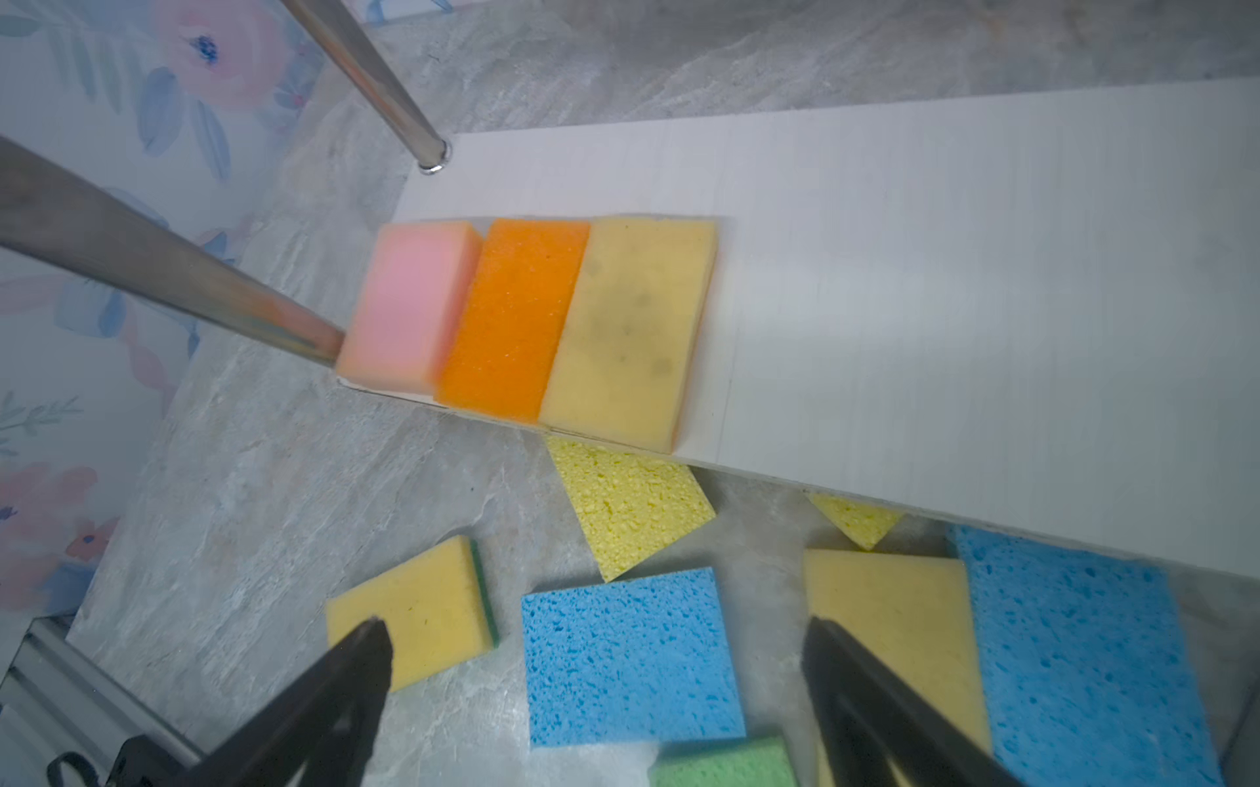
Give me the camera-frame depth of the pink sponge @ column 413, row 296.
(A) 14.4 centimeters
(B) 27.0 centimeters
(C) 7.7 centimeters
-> B
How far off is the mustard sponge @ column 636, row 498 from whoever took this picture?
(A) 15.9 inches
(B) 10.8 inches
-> B
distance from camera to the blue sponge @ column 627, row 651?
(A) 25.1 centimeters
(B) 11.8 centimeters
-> A
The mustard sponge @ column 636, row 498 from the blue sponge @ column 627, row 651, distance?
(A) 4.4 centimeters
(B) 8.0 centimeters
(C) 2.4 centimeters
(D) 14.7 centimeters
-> B
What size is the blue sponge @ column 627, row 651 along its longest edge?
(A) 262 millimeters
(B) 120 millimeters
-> B
